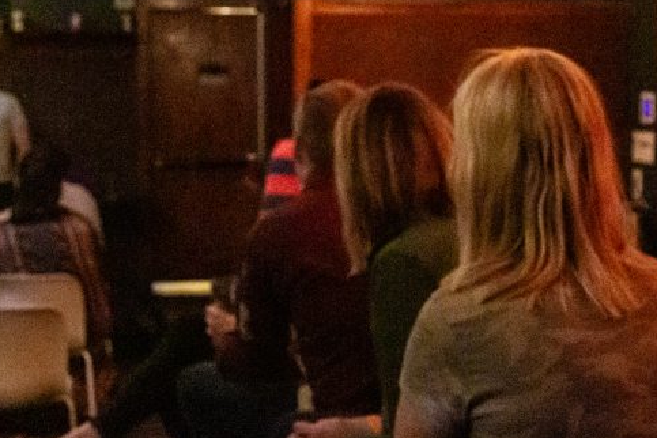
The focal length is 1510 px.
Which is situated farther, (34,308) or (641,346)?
(34,308)

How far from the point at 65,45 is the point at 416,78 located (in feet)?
19.3

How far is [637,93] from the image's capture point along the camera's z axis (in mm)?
6307

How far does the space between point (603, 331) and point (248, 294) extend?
1.57m

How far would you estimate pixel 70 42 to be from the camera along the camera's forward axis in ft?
38.7

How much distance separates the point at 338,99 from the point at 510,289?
1.49 m

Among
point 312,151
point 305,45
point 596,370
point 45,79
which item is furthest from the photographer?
point 45,79

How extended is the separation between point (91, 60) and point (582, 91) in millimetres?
10002

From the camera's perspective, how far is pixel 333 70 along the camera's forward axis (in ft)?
21.2

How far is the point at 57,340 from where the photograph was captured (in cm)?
516

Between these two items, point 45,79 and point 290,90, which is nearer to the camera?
point 290,90

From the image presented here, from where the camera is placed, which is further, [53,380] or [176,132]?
[176,132]

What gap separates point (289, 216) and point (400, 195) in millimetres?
584

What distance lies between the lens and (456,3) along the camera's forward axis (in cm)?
648

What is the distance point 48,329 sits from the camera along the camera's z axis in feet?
16.8

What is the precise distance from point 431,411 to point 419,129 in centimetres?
99

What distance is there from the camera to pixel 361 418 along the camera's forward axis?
10.7 feet

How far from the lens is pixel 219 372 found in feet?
12.8

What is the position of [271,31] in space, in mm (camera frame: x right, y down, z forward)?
(-277, -907, 7337)

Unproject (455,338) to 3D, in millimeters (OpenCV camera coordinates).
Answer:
(174, 163, 2062)

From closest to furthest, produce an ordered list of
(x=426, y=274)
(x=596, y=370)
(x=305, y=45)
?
(x=596, y=370) < (x=426, y=274) < (x=305, y=45)

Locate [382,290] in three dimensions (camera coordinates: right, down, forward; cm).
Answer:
(10, 13, 264)

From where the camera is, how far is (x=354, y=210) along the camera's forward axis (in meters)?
2.96
